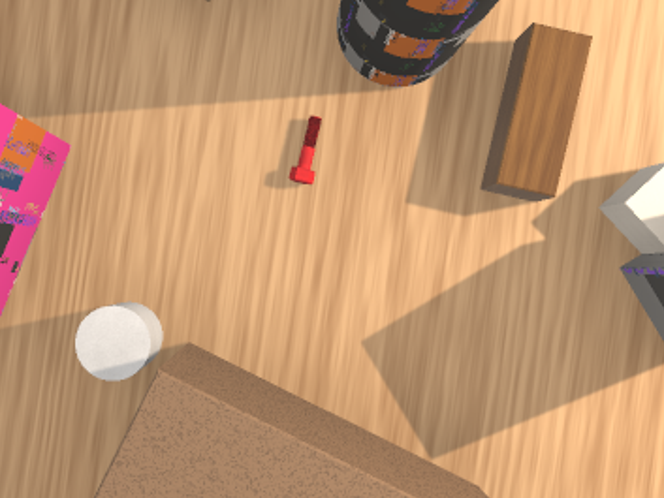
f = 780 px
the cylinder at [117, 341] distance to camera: 11.9 inches
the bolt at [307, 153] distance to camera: 13.1 inches
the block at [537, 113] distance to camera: 12.7 inches
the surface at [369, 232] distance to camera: 13.5 inches
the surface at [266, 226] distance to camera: 13.4 inches
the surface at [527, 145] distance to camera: 12.7 inches
